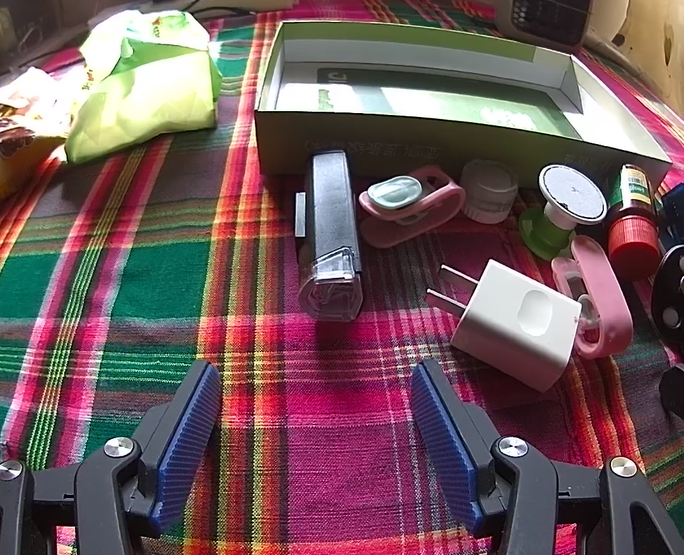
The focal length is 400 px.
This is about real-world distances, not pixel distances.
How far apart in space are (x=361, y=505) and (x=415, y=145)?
145 mm

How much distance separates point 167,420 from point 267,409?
1.60 inches

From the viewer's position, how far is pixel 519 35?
0.36 metres

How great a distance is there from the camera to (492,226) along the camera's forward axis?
173mm

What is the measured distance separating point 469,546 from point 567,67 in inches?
13.48

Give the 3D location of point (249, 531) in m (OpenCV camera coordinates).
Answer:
(-0.025, 0.073, 0.095)

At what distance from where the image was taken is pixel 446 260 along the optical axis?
0.16 meters

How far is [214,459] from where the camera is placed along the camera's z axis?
0.11 m

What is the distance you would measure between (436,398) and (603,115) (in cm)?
26.6

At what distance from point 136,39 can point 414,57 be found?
0.20m

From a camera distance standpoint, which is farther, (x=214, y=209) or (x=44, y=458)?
(x=214, y=209)

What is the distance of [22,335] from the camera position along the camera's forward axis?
125 millimetres

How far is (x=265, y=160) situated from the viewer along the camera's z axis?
175 mm

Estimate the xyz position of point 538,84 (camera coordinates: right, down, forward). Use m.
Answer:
(0.169, -0.160, 0.280)

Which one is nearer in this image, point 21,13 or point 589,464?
point 589,464

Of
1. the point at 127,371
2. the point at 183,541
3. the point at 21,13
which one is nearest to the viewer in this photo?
the point at 183,541

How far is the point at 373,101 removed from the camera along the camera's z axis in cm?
23.3

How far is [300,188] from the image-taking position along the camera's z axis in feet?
0.59

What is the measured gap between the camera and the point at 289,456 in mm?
109

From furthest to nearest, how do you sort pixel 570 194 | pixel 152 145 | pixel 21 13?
pixel 21 13, pixel 152 145, pixel 570 194

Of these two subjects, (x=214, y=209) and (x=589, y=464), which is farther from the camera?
(x=214, y=209)

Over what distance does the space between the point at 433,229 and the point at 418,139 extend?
0.04 m

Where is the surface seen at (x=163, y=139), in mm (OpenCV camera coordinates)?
(-103, -81, 206)
